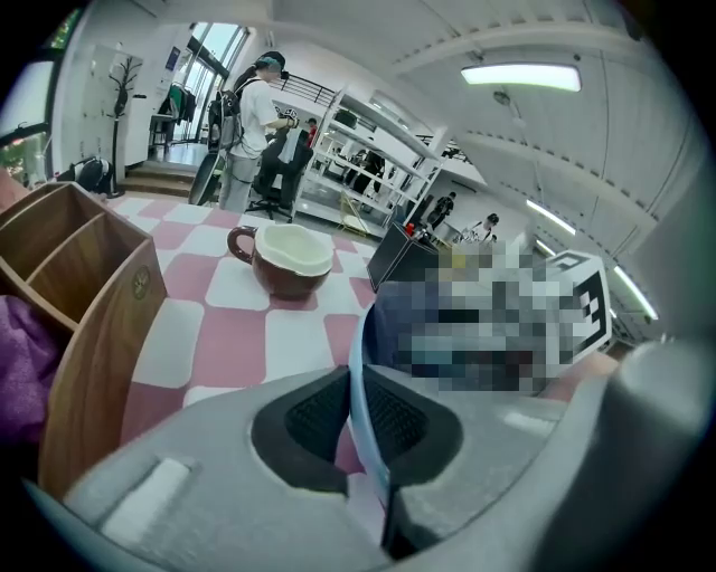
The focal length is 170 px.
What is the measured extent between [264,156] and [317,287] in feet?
5.959

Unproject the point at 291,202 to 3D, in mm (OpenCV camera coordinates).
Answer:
(-862, -1123, 2133)

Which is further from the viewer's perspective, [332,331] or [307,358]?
[332,331]

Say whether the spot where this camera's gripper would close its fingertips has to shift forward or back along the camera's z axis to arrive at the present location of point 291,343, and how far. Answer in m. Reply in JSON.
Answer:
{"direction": "forward", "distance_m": 0.057}

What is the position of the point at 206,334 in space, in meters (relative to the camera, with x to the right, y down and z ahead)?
(-0.140, 0.049, 0.127)

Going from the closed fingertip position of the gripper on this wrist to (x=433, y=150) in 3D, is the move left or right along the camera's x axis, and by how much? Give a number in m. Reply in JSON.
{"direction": "right", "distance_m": 1.516}

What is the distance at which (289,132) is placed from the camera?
1187 mm

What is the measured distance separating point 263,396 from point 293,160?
6.262ft

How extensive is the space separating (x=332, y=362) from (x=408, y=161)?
383.5 cm

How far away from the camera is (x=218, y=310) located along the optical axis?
0.497 ft

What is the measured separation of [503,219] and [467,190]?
54.64 inches

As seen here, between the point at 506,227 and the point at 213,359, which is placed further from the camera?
the point at 506,227

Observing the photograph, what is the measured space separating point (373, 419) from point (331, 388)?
34 millimetres

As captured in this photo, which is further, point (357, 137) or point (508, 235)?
point (508, 235)

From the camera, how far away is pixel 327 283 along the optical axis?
27.0 cm

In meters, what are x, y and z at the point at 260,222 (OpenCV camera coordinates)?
(-0.196, -0.128, 0.317)

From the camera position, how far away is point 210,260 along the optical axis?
19.0 centimetres

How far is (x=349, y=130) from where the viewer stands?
174.9 cm

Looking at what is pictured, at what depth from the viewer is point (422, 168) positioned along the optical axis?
8.808 ft

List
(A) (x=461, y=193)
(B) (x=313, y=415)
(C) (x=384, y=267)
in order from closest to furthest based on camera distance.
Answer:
(B) (x=313, y=415) < (C) (x=384, y=267) < (A) (x=461, y=193)

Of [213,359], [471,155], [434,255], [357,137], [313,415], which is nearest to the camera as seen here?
[313,415]

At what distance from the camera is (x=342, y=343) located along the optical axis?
0.197 m

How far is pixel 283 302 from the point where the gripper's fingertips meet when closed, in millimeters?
136

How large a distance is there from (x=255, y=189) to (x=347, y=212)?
1046mm

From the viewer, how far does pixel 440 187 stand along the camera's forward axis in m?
4.679

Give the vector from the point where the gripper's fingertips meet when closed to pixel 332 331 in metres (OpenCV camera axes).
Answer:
(-0.034, 0.006, 0.094)

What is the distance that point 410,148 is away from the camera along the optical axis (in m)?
2.456
